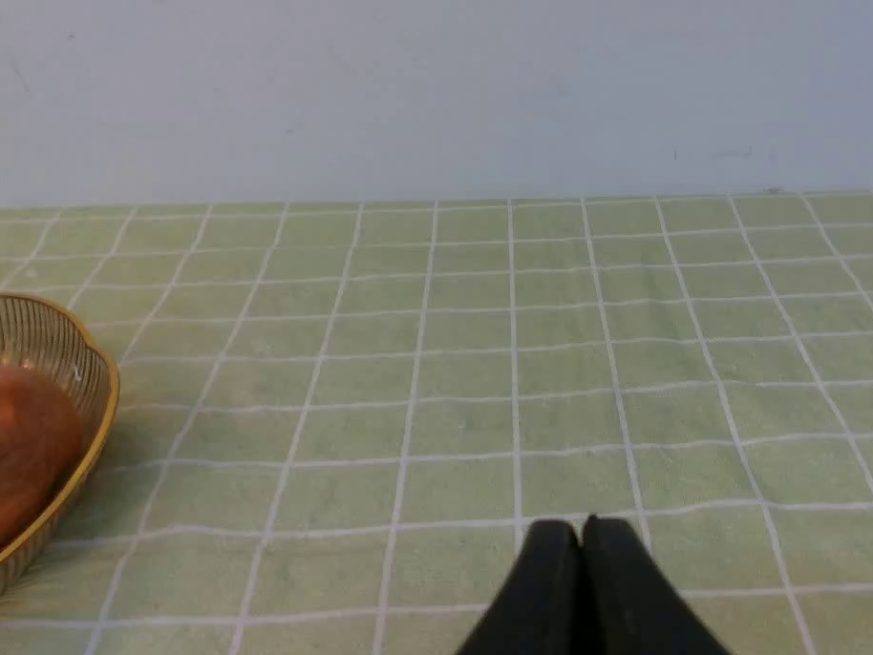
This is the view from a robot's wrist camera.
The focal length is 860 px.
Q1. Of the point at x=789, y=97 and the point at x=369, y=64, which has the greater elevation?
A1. The point at x=369, y=64.

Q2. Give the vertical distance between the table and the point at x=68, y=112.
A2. Roughly 0.067 m.

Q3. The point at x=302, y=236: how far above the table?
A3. Roughly 0.000 m.

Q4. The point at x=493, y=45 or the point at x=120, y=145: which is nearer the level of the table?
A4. The point at x=120, y=145.

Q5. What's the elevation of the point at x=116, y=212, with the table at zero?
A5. Roughly 0.000 m.

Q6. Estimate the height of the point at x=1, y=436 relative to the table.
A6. Roughly 0.049 m.

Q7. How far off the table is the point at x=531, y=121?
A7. Roughly 0.054 m.

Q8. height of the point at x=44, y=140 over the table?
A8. Roughly 0.050 m.

